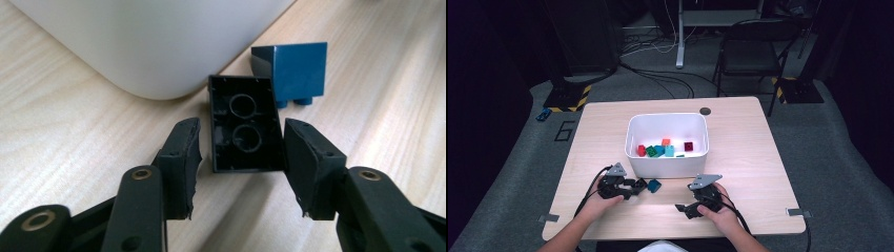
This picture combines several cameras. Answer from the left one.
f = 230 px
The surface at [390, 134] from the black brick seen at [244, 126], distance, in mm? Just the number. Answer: 108
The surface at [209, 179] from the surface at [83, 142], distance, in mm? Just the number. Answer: 65
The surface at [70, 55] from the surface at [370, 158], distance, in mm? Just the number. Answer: 183
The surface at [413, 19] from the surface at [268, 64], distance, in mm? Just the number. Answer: 163
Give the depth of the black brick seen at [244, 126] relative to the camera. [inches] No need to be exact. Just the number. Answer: 3
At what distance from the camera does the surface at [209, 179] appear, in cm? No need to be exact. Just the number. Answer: 11
